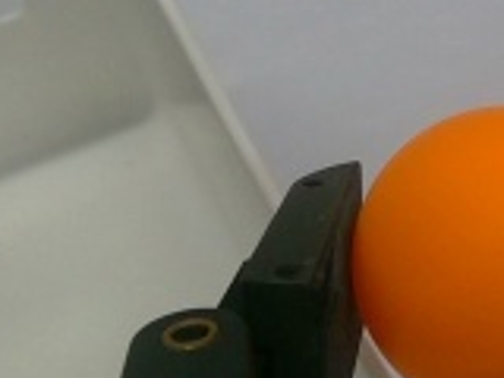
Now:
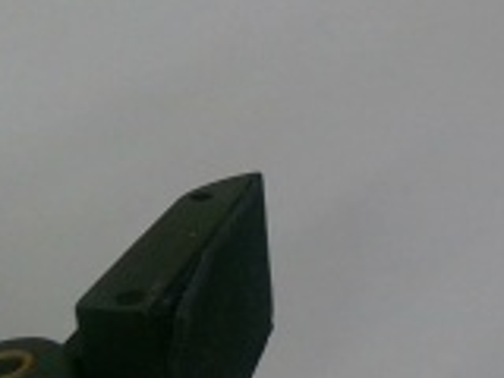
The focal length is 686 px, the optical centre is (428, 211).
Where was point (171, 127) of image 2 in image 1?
[467, 81]
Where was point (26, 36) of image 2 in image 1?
out of view
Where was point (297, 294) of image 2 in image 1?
out of view
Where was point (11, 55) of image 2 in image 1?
out of view
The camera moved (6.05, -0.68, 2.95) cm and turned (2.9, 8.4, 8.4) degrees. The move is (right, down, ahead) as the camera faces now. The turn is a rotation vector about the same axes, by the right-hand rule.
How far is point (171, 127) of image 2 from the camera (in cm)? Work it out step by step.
Same point in image 1: (467, 81)
Lens distortion: small
With the camera's turn undone = (467, 81) rotated by (-2.9, -8.4, -8.4) degrees = (350, 119)
Disparity in x = 350 - 171 = 179 px
Pixels from centre = 350 - 428 = -78 px
Depth = (focal length * move right - pixels from centre * move ahead) / disparity = (686 * 6.05 - (-78) * 2.95) / 179 = (4150.3 - (-230.1)) / 179 = 4380.4 / 179 = 24.5 cm
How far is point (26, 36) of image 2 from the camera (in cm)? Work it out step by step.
Same point in image 1: out of view, so can't triangulate
Estimated depth ~ 25.5 cm
